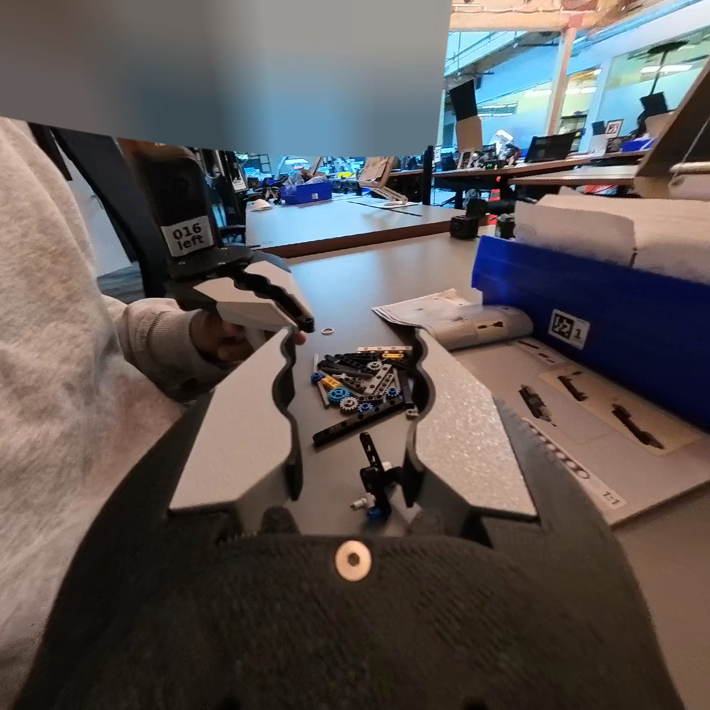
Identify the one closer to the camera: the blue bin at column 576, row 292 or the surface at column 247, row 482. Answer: the surface at column 247, row 482
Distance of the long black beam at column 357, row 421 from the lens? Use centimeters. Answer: 25.0 cm
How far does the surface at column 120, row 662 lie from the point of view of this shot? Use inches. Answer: 1.6 in
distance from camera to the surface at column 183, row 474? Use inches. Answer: 2.7 in
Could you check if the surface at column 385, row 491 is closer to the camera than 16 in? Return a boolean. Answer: true
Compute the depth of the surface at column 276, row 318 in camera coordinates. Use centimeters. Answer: 19.4 cm
